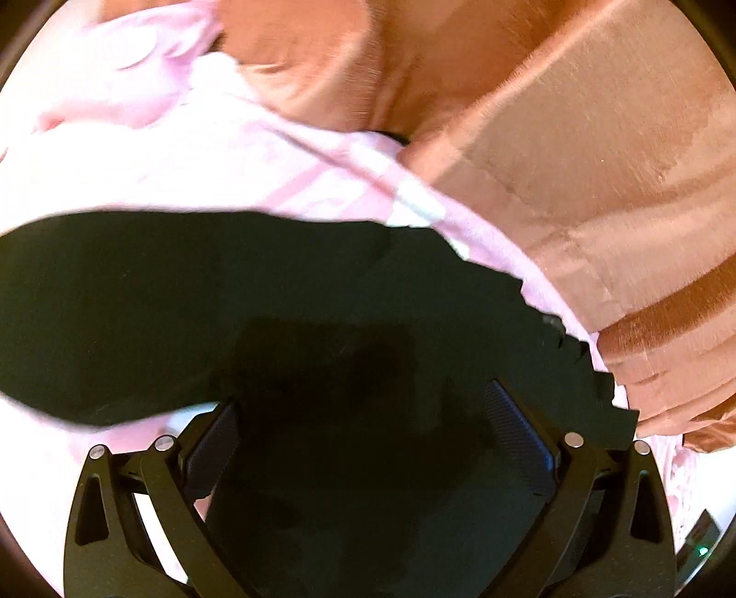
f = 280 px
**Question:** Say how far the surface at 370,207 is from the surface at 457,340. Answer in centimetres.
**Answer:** ~11.0 cm

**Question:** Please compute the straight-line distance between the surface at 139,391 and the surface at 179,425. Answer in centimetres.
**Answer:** Roughly 2.5 cm.

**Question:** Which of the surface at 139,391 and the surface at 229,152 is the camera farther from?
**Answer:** The surface at 229,152 is more distant.

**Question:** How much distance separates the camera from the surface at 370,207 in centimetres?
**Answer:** Somewhere near 19.5 cm.

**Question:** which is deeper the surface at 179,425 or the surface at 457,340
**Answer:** I think the surface at 457,340.

